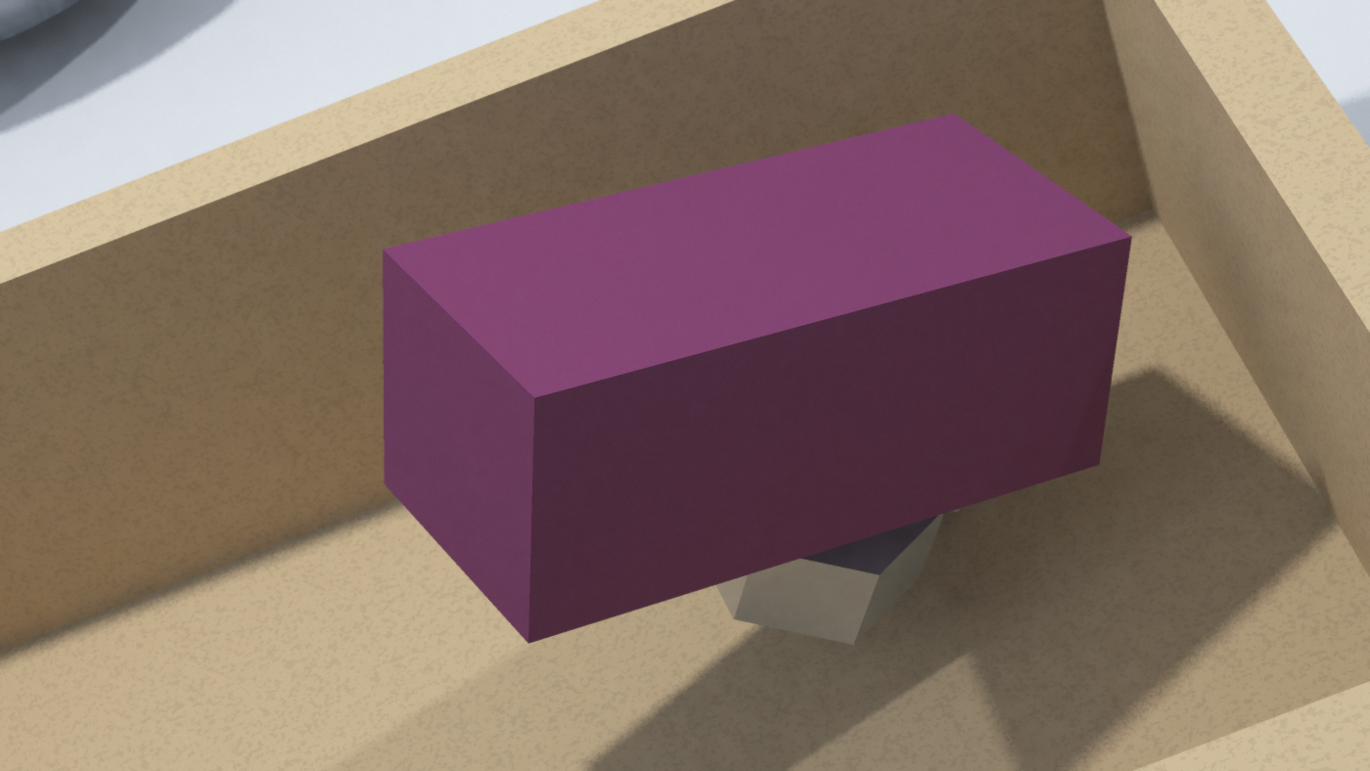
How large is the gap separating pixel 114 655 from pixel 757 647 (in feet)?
0.385

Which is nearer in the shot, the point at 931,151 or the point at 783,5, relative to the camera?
the point at 931,151

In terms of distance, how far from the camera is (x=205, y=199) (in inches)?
18.51

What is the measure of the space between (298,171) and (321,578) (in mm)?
77

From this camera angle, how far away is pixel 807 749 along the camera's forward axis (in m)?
0.448

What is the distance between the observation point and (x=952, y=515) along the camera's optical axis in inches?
18.69

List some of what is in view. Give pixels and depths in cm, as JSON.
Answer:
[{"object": "block", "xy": [744, 367], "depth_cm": 39.3}]

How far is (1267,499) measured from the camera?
45.8cm

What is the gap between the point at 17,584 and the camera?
509mm

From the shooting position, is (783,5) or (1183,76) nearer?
(1183,76)

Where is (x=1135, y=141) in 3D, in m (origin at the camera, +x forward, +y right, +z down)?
(0.503, 0.076, -0.041)

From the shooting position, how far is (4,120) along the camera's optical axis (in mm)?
646

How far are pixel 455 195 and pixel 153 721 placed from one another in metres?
0.102

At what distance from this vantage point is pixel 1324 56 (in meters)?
0.533

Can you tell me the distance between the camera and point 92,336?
48.0 centimetres

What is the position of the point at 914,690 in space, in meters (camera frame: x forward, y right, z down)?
(0.451, 0.035, 0.046)

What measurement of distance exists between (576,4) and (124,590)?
16.9 cm
